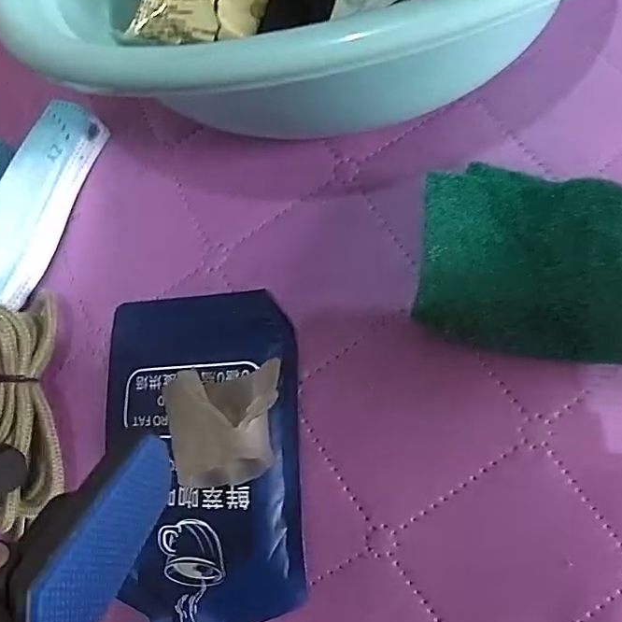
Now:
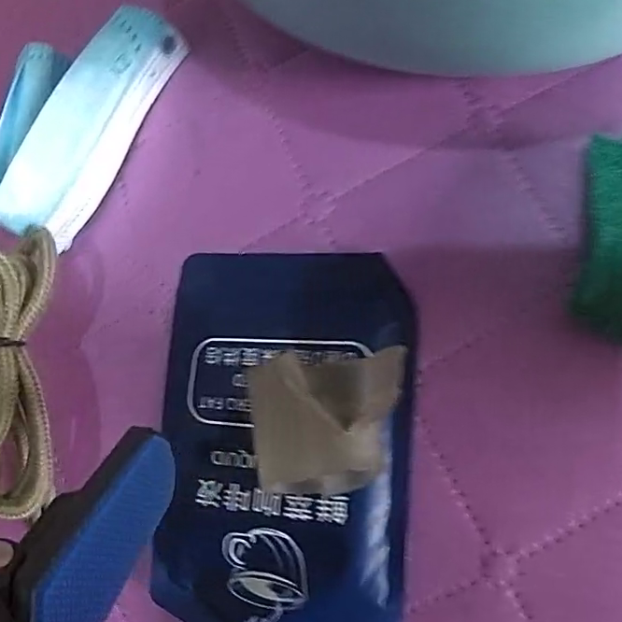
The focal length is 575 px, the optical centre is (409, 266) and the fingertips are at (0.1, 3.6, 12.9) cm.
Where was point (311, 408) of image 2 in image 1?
[208, 411]
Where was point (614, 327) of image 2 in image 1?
[451, 329]
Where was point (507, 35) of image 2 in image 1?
[357, 100]
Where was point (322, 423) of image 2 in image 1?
[218, 423]
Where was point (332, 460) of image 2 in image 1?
[227, 452]
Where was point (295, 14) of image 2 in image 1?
[187, 106]
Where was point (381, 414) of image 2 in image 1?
[262, 412]
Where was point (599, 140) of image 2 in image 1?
[434, 176]
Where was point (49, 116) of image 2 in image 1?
[1, 198]
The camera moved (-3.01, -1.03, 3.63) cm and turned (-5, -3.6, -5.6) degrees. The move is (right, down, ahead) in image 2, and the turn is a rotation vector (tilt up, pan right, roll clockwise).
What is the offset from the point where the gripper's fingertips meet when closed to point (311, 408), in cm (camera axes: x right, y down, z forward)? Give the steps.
In image 1: (208, 411)
Lens distortion: too large to triangulate
Estimated depth: about 13.6 cm
Right of the camera: about -2.4 cm
Down from the camera: about 3.5 cm
From the fingertips = (right, down, depth) - fingertips = (-2.4, 3.5, 13.6) - (0.1, 3.6, 12.9) = (-2.5, -0.1, 0.7) cm
Is that point where the fingertips would close? maybe
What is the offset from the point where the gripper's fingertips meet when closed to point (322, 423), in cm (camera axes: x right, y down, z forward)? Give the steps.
In image 1: (218, 423)
Lens distortion: too large to triangulate
Estimated depth: about 13.4 cm
Right of the camera: about -2.1 cm
Down from the camera: about 3.8 cm
From the fingertips = (right, down, depth) - fingertips = (-2.1, 3.8, 13.4) - (0.1, 3.6, 12.9) = (-2.2, 0.2, 0.5) cm
Is that point where the fingertips would close? maybe
